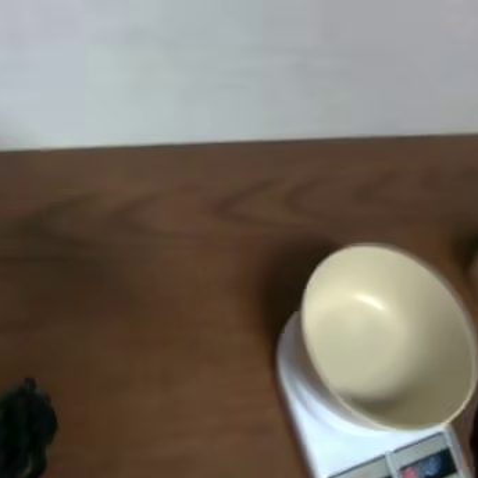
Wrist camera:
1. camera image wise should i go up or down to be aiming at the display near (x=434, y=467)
down
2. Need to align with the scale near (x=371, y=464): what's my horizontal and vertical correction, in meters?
0.095 m right / 0.281 m down
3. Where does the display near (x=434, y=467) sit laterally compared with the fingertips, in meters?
0.159 m right
